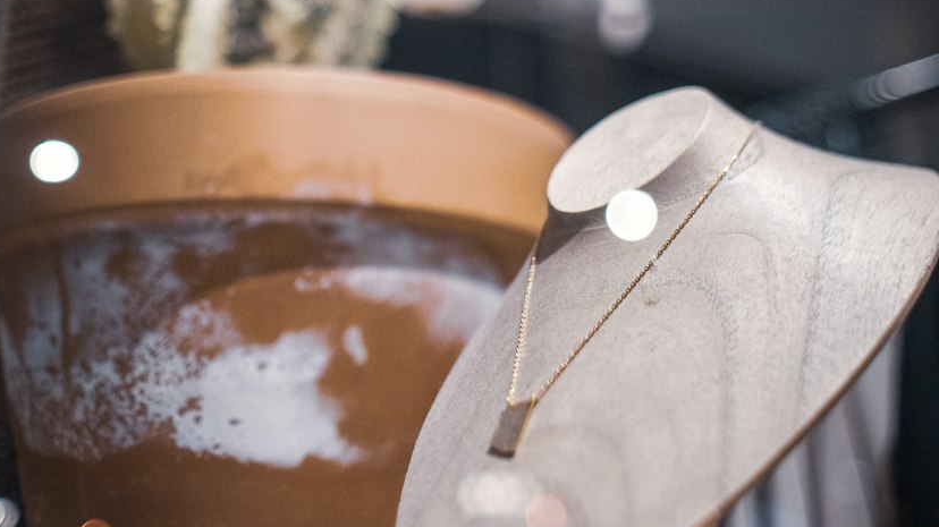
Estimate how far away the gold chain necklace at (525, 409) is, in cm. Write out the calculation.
Opposite edges: (755, 126), (499, 458)
Real size ≈ 14.4 cm
Size in pixels = √((755 - 499)² + (458 - 126)²) = 419 px
Focal length ≈ 1150 px
Depth = focal length × real size / size in pixels = 1150 × 14.4 / 419 = 39.5 cm
